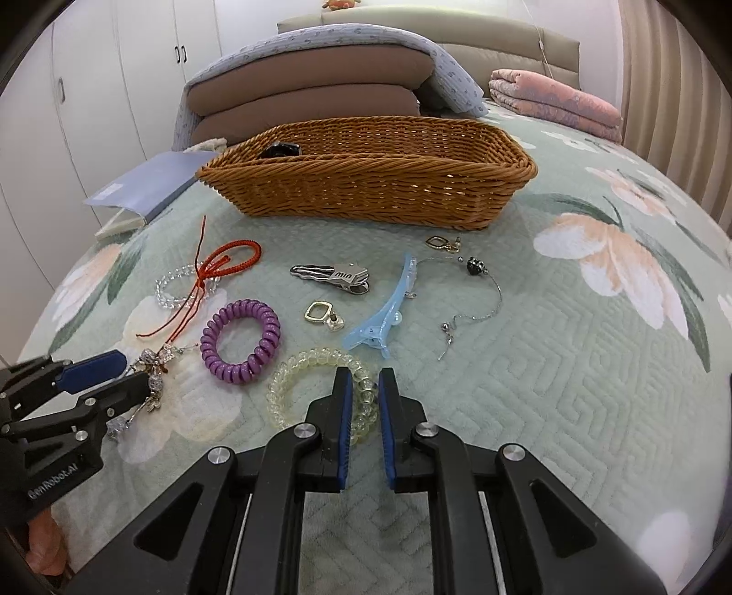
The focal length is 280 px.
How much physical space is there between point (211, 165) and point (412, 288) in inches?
8.72

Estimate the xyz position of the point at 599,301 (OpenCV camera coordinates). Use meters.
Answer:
(0.162, -0.002, 0.145)

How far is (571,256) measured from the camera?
17.8cm

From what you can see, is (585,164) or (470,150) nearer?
(470,150)

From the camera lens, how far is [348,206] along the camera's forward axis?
0.705 ft

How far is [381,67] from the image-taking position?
0.475 meters

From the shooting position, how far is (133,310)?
17.9cm

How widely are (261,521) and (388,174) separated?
0.184 m

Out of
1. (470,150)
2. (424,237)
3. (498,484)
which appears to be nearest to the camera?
(498,484)

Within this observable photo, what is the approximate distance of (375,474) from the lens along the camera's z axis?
98 millimetres

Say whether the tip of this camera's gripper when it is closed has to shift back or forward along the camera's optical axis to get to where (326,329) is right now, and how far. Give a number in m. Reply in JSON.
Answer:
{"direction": "forward", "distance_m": 0.023}

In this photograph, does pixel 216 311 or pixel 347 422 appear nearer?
pixel 347 422

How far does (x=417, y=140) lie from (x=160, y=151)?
1480 millimetres

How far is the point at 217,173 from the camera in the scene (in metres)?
0.190

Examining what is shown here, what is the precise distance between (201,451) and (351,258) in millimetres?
151

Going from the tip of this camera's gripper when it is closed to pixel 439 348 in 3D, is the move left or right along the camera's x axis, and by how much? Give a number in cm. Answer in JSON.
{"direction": "right", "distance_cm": 3.7}

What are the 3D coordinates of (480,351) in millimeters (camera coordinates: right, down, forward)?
(58, 23, 133)

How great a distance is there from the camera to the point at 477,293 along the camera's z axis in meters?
0.160

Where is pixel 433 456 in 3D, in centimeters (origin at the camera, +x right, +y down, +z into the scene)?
(2.0, 4.3, 7.0)

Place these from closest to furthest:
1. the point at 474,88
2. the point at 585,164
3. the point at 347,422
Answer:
the point at 347,422
the point at 585,164
the point at 474,88

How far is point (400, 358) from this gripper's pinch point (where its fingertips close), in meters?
0.020

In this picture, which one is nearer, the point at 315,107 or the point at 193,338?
the point at 193,338

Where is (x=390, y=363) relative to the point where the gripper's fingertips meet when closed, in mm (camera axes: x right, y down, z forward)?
(11, -9, 4)

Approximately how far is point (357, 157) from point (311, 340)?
0.393 ft

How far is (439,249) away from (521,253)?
0.064 metres

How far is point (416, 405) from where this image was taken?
0.308 ft

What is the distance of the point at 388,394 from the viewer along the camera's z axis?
10.0 centimetres
